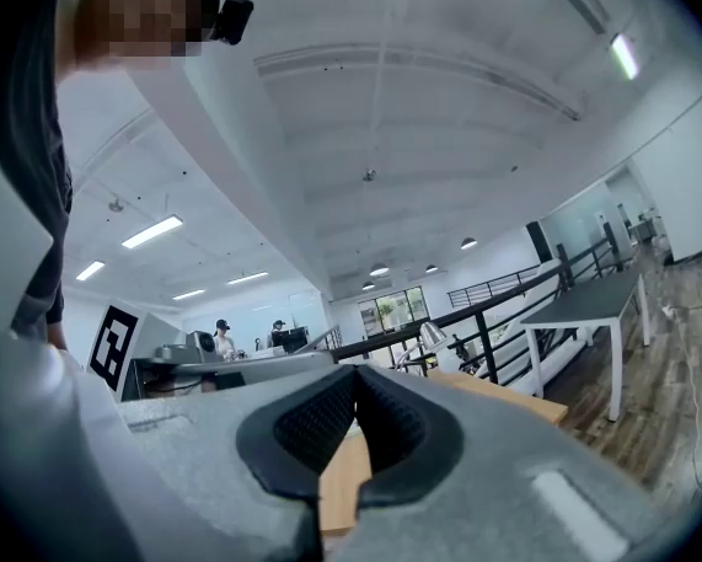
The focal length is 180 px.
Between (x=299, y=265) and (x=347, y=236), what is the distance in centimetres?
297.3

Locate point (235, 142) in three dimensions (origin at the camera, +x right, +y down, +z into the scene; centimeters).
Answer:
(-66.6, -77.9, 80.3)

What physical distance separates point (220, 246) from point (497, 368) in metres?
5.77

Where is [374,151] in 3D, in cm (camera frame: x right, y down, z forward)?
(37.4, -212.0, 264.2)

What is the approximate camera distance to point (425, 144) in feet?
8.60

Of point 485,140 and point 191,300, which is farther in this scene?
point 191,300

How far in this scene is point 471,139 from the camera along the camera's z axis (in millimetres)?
2536

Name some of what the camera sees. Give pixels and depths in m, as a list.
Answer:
- lamp (430, 335): 0.400 m

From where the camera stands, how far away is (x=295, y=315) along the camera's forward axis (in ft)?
18.10

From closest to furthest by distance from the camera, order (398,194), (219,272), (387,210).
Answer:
(398,194) → (387,210) → (219,272)

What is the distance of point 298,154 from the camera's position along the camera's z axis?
238.8 centimetres

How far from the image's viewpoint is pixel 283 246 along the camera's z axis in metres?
2.07

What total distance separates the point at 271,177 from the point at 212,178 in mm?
747

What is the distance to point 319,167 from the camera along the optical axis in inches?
109.05

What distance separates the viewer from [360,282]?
279.91 inches

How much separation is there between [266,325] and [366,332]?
348.7cm

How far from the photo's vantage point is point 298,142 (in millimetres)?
2178

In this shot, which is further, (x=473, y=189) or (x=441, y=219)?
(x=441, y=219)
